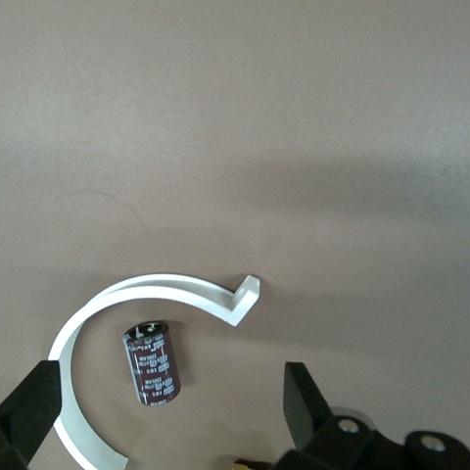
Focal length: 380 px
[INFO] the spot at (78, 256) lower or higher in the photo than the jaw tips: higher
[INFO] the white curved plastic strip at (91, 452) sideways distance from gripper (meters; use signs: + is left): 0.065
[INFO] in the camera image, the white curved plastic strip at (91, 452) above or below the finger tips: below
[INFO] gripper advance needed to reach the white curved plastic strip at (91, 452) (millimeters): 97
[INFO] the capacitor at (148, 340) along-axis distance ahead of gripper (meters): 0.071
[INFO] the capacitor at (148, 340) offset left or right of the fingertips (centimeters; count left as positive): 1.9
